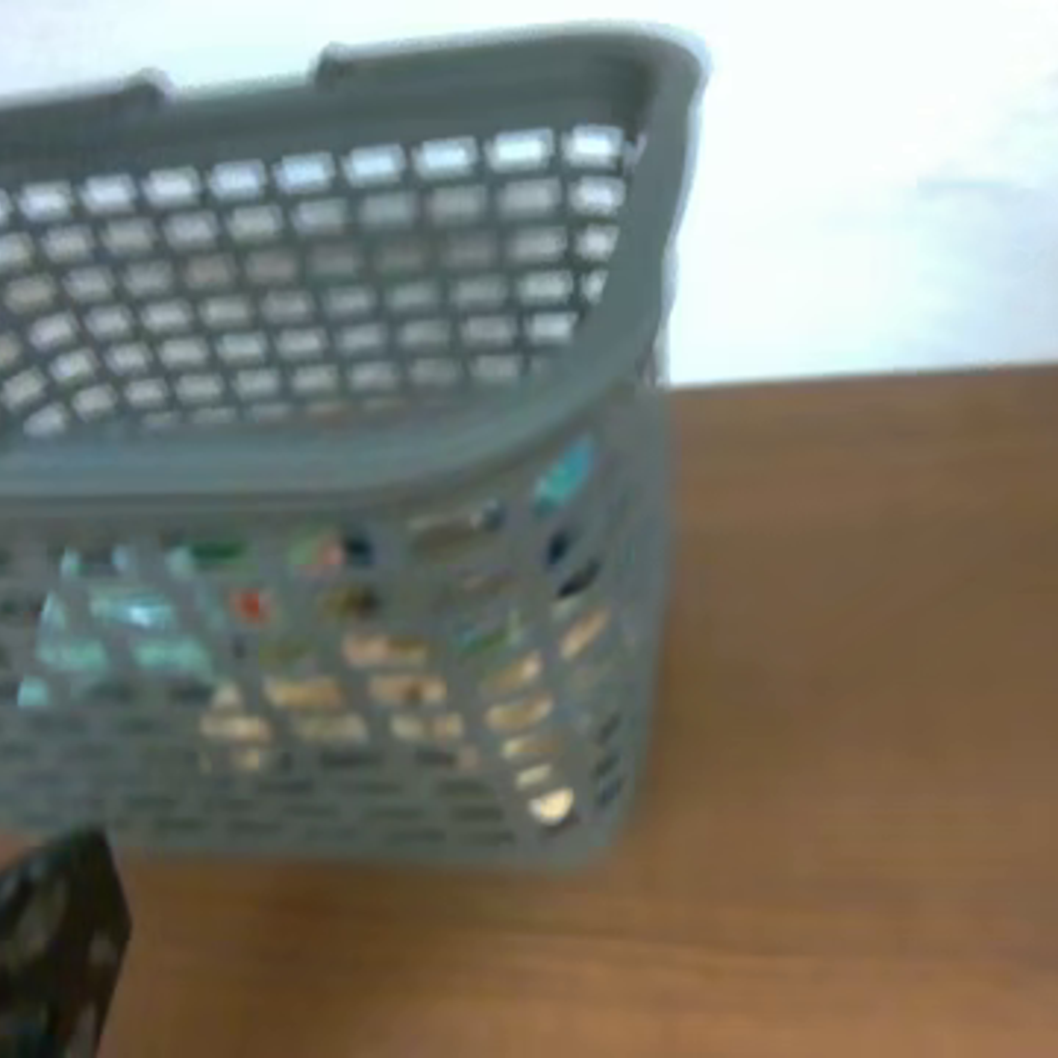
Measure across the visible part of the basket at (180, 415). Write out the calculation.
Actual size ≈ 35.5 cm
Edge pixels: (196, 98), (196, 847)
Apparent size = 847 - 98 = 749 px
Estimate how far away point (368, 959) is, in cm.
41.8
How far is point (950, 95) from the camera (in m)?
0.54
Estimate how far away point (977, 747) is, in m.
0.45
